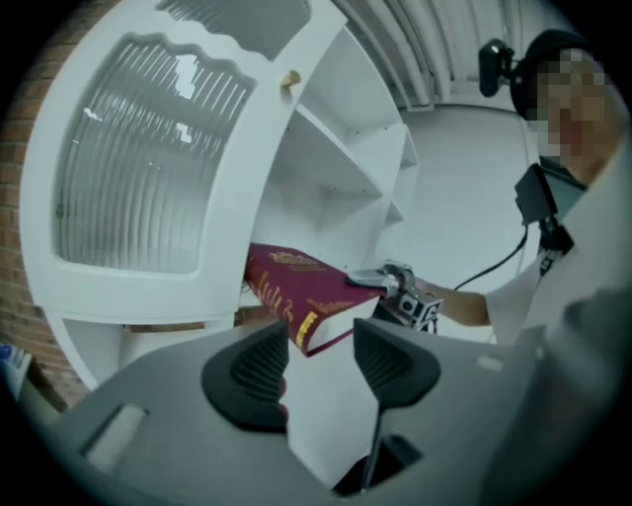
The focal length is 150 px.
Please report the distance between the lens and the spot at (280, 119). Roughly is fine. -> 15 cm.
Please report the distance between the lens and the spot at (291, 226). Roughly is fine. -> 54 cm.
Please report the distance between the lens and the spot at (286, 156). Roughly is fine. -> 37 cm.
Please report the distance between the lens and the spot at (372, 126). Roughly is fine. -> 49 cm.
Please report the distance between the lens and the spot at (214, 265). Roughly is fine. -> 16 cm.
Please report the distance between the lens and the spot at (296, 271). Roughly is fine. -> 25 cm.
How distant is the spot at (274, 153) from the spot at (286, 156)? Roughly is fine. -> 24 cm.
